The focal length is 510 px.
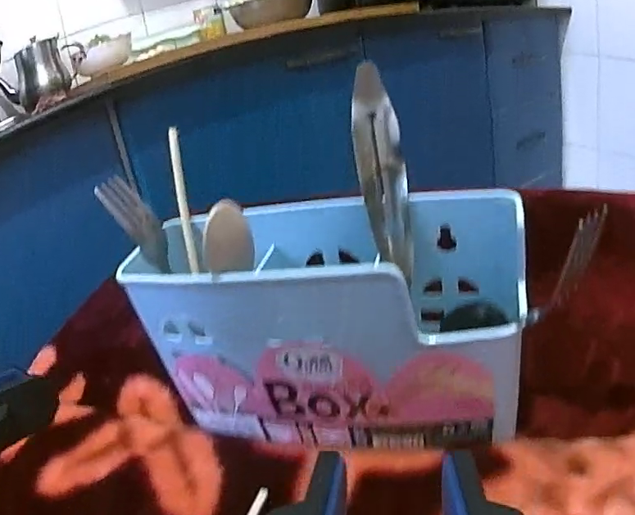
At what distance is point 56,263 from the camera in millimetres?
655

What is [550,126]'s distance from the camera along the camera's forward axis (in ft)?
4.435

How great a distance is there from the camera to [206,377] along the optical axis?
0.250m

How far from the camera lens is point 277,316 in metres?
0.212

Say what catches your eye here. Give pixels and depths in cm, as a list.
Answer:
- blue utensil box (341,336): 20.9 cm

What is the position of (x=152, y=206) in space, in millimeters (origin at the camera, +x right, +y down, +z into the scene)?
(-249, -82, 731)

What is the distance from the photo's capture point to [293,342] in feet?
0.716

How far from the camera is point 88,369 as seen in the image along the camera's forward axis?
0.378 metres

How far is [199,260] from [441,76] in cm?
90.3

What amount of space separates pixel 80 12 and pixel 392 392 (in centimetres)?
117.3

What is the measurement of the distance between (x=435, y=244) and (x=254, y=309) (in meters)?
0.095

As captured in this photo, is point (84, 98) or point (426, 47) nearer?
point (84, 98)

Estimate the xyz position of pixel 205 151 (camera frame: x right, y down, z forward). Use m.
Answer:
(-0.176, -0.168, 0.762)

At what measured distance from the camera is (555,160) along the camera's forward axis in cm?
141.7

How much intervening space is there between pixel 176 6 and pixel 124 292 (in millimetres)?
957

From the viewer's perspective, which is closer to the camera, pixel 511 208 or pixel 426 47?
pixel 511 208

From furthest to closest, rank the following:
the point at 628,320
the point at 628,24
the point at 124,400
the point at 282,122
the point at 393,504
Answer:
1. the point at 628,24
2. the point at 282,122
3. the point at 124,400
4. the point at 628,320
5. the point at 393,504

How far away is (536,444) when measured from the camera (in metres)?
0.213
